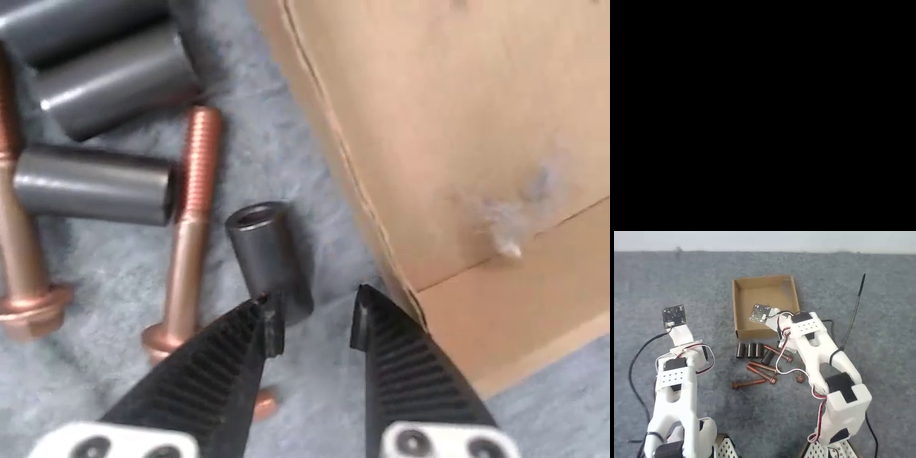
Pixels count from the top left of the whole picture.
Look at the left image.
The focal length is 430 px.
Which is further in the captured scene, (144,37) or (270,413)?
(270,413)

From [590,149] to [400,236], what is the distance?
75 mm

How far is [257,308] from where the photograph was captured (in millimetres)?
116

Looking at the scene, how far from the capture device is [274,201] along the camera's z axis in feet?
0.45

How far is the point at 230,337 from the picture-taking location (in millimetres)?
106

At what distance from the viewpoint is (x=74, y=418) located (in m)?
0.14

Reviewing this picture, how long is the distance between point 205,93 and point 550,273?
0.407 ft

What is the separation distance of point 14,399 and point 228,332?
3.25 inches

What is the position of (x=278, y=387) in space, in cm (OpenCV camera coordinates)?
(-0.8, 5.8, 15.5)

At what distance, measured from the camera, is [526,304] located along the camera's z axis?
13.6 centimetres

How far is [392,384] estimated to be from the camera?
9.0 cm

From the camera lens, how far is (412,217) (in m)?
0.15

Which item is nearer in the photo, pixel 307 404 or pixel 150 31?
pixel 150 31

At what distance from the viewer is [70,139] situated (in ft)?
0.36

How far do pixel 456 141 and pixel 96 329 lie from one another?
12.9 cm

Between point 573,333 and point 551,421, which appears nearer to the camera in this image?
point 573,333

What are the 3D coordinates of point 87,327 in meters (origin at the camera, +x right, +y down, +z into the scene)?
(-0.066, 0.031, 0.134)
